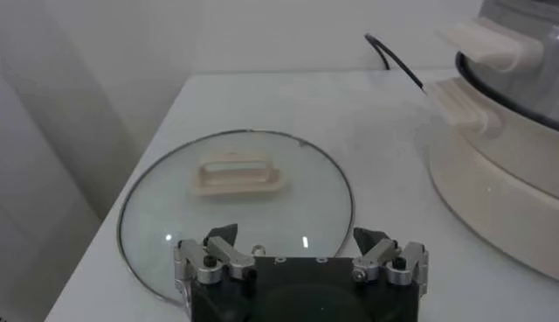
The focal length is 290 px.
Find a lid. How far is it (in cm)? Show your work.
Pixel: (255, 179)
Edge pixels: (118, 242), (343, 174)
Apparent span = √((343 - 118)² + (242 - 174)²) = 235 px
True span ≈ 27.9 cm
Distance = focal length × true span / apparent span = 290 × 27.9 / 235 = 34.4 cm
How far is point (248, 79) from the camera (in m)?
0.611
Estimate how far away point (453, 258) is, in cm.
29.4
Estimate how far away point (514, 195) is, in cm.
26.1
